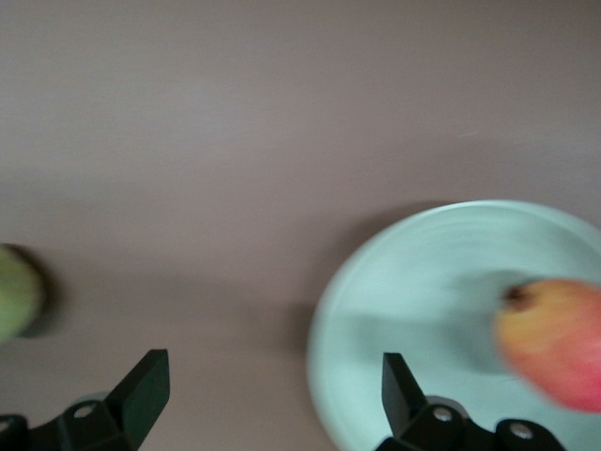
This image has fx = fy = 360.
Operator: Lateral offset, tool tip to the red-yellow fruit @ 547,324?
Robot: right: 15.6 cm
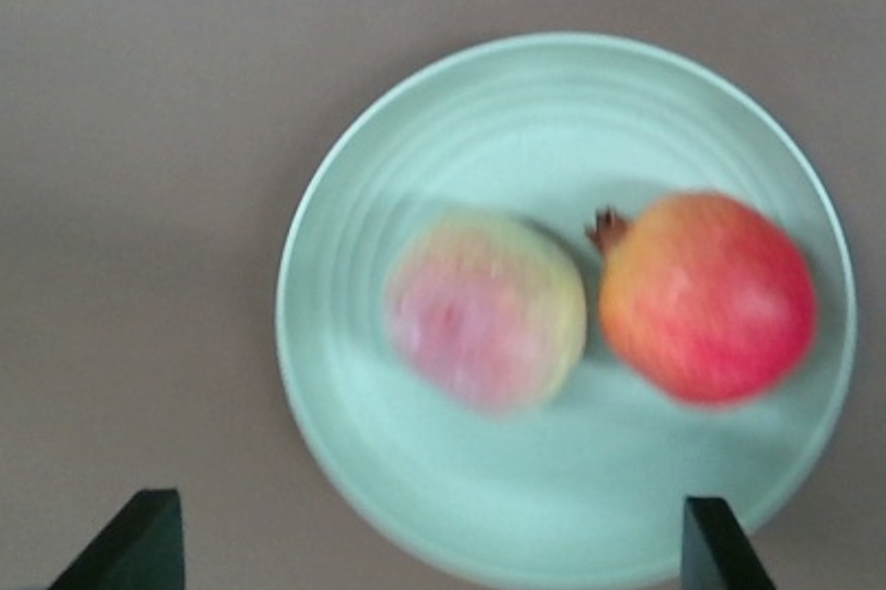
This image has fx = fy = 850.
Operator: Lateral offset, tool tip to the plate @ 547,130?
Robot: right: 3.2 cm
